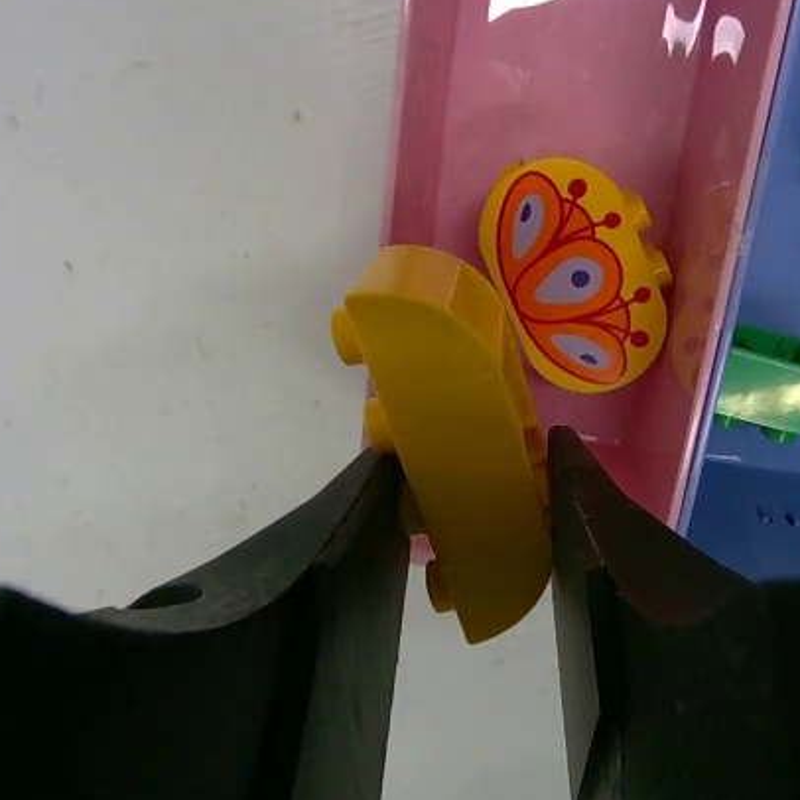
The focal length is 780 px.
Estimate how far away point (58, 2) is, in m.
0.22
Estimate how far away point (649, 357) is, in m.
0.20
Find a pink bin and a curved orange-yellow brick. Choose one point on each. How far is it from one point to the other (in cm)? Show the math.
Pink bin: at (598, 6), depth: about 21.2 cm
Curved orange-yellow brick: at (422, 318), depth: about 10.8 cm
Gap in the image plane: about 9.5 cm
Depth gap = 21.2 - 10.8 = 10.4 cm
Distance = sqrt(gap in the image plane^2 + depth gap^2) = sqrt(9.5^2 + 10.4^2) = 14.1 cm
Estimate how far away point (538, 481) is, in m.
0.13
